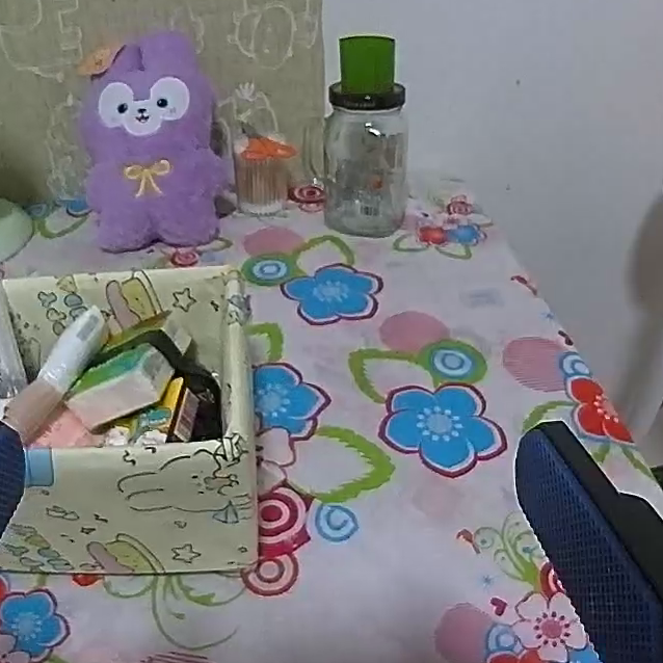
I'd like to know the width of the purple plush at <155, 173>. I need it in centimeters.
12.5 cm
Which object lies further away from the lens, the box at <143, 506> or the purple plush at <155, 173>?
The purple plush
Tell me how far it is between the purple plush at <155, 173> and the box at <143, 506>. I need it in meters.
0.379 m
